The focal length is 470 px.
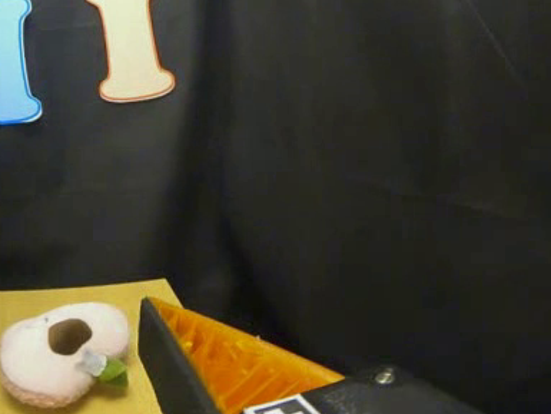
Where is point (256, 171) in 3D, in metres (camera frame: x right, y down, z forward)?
(-0.040, -0.082, 0.945)

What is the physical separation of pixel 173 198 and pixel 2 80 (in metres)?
0.461

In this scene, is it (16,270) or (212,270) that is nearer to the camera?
(16,270)

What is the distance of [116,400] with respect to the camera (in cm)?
53.2

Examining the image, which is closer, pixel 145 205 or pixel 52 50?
pixel 52 50

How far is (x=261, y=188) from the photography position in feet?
3.087

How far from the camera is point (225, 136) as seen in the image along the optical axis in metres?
0.989

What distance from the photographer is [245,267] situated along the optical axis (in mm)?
993

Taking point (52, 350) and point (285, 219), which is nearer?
point (52, 350)

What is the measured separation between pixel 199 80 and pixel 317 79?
0.268m

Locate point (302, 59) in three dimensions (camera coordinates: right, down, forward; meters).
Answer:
(0.067, -0.304, 0.850)

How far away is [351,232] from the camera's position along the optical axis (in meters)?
0.822

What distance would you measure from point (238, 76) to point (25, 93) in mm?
455

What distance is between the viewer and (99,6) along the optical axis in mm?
805

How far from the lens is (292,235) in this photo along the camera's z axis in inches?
35.44

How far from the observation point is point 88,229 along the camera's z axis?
904mm

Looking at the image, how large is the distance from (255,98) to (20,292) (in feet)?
2.058
